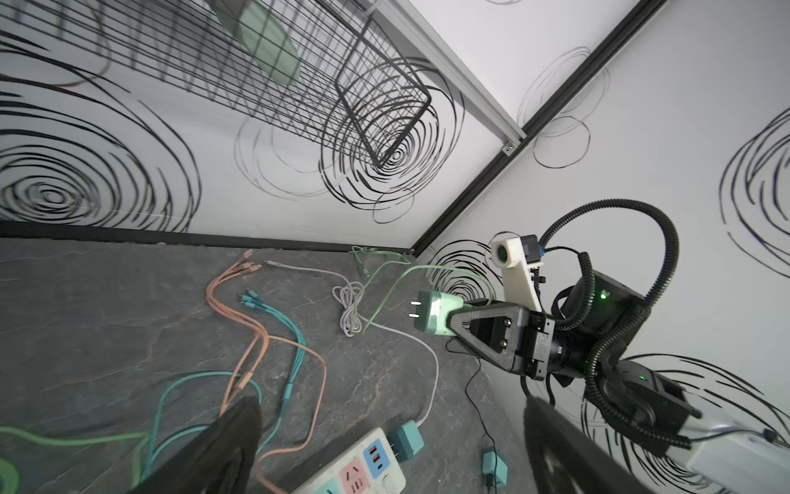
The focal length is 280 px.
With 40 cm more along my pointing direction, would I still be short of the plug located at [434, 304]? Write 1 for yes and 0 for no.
0

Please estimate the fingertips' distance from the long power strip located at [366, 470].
347 mm, roughly.

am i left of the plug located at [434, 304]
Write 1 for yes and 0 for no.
1

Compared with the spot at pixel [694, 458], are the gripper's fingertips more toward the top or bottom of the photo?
The gripper's fingertips are closer to the top edge than the spot at pixel [694, 458].

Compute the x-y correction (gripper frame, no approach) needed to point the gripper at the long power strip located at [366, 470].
Move 32 mm to the left and 315 mm down.

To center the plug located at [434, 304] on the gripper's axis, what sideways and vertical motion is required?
The alignment correction needed for the plug located at [434, 304] in gripper coordinates is 46 mm to the right and 84 mm down.

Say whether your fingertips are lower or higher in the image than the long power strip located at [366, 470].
In the image, the fingertips appear higher than the long power strip located at [366, 470].

